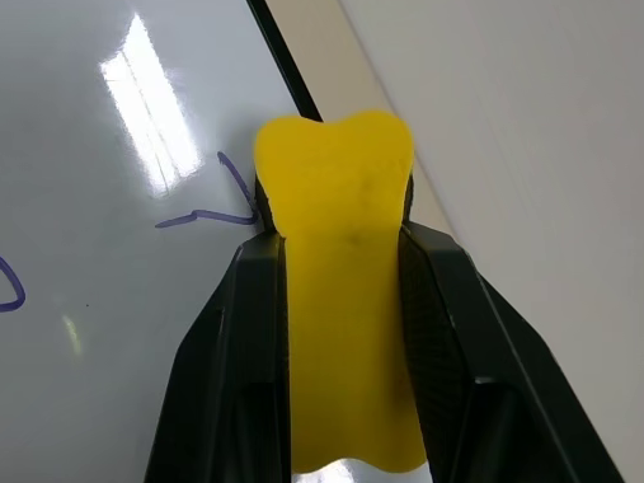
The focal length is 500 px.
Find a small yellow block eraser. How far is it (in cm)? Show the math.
Location: (338, 276)
Opposite edges: (332, 121), (345, 456)
Apparent span = sqrt((345 - 332)**2 + (456 - 121)**2) = 335 px
Actual span ~ 6.3 cm
Distance from the camera = focal length * actual span / apparent span = 500 * 6.3 / 335 = 9.4 cm
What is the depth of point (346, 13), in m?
0.127
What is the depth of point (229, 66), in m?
0.117
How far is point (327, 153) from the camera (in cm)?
10.1
